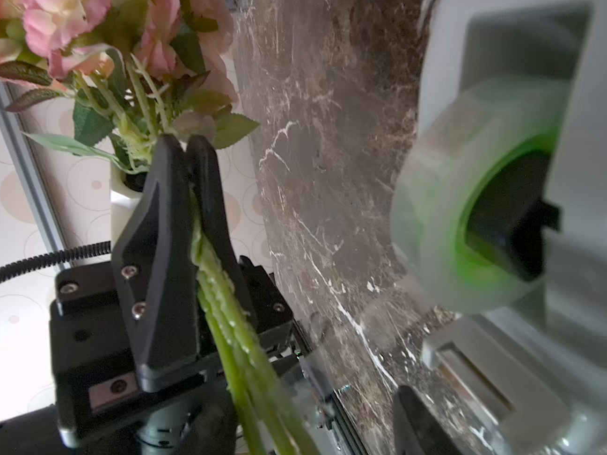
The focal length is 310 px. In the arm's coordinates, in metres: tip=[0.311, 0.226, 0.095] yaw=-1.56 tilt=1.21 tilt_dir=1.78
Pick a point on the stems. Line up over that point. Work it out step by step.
Stems: pixel (287, 432)
Where the gripper would land: (430, 357)
Gap right in the image ≈ 0.005 m, ignoring height (the point only appears left of the landing spot because of the viewpoint)
Gap up in the image ≈ 0.002 m
Image right, in the arm's axes = (cos(yaw), sin(yaw)) = (cos(-1.56), sin(-1.56)) = (0.011, -1.000)
Image up, in the arm's axes = (-sin(yaw), cos(yaw)) = (1.000, 0.011)
Move = gap right × image right + gap up × image up = 0.005 × (0.011, -1.000) + 0.002 × (1.000, 0.011) = (0.002, -0.005) m
New position = tip + move = (0.311, 0.226) + (0.002, -0.005) = (0.313, 0.221) m
Length of the move = √(0.002² + (-0.005)²) = 0.005 m
Lined up before moving (within 0.02 m)? 0.005 < 0.02, so yes
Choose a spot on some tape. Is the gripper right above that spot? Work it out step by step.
Tape: pixel (595, 189)
Where the gripper would land: (430, 357)
Gap right in the image ≈ 0.019 m
Gap up in the image ≈ 0.073 m
Image right, in the arm's axes = (cos(yaw), sin(yaw)) = (cos(-1.56), sin(-1.56)) = (0.011, -1.000)
Image up, in the arm's axes = (-sin(yaw), cos(yaw)) = (1.000, 0.011)
Move = gap right × image right + gap up × image up = 0.019 × (0.011, -1.000) + 0.073 × (1.000, 0.011) = (0.073, -0.018) m
New position = tip + move = (0.311, 0.226) + (0.073, -0.018) = (0.384, 0.208) m
Length of the move = √(0.073² + (-0.018)²) = 0.075 m
Lined up (within 0.02 m)? 0.075 ≥ 0.02, so no
